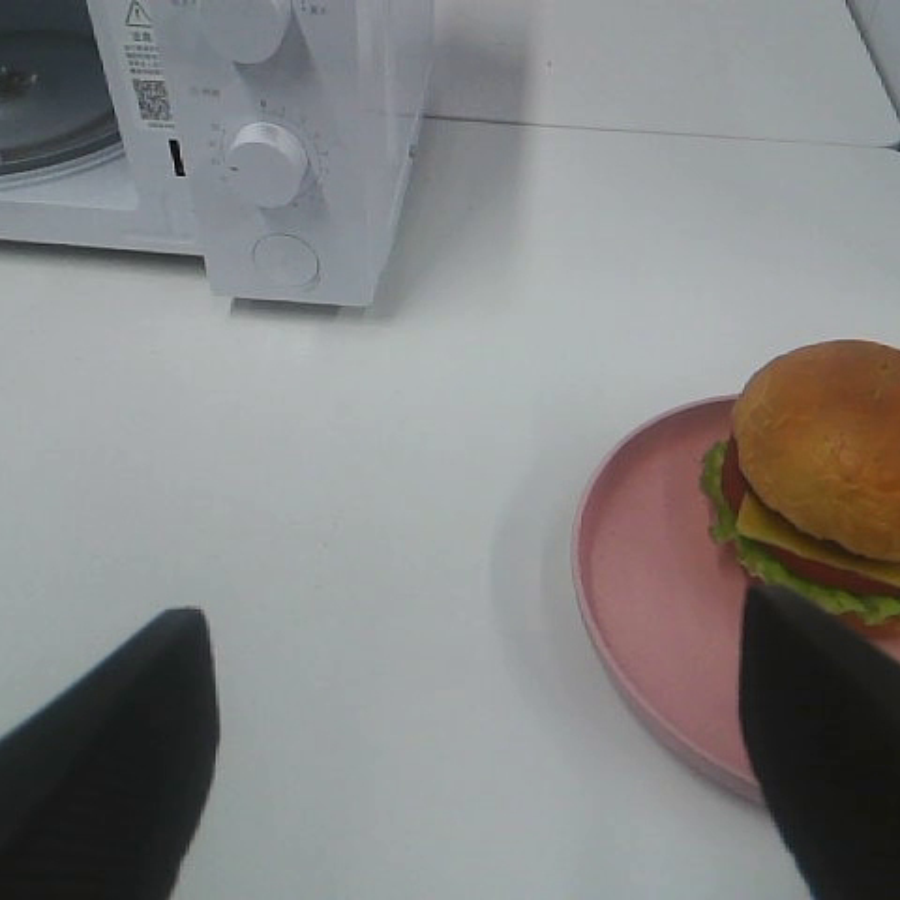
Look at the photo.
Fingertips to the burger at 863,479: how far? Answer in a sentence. The Euclidean distance from the gripper fingertips to the burger at 863,479 is 27.9 cm.
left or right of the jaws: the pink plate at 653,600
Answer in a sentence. Compared with the jaws, the pink plate at 653,600 is off to the right.
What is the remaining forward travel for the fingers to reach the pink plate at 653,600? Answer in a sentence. Counting only the direction the gripper points, the pink plate at 653,600 is ahead of the jaw tips by 25.9 cm.
